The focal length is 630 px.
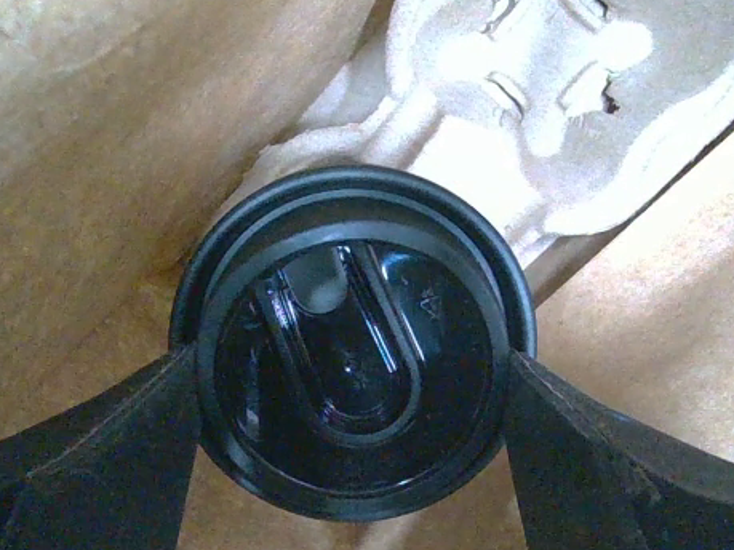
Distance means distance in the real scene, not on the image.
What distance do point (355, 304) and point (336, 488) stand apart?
1.56 inches

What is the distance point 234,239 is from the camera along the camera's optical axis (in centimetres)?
13.5

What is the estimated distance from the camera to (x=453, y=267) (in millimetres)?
128

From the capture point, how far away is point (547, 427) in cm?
10.6

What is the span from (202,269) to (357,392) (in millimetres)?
44

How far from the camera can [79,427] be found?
0.091 meters

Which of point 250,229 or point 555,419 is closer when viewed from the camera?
point 555,419

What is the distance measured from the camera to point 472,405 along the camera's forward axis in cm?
13.6

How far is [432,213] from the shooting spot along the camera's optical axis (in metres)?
0.139

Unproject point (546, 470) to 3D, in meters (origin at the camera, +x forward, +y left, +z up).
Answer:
(0.108, -0.031, -0.034)

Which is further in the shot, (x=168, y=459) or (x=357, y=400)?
(x=357, y=400)

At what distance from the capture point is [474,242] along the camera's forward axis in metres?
0.141

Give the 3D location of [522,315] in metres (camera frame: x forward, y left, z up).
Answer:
(0.143, -0.035, -0.009)

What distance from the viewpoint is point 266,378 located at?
138 mm

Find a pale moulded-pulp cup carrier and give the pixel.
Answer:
(563, 43)

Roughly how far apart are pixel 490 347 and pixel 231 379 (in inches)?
2.20
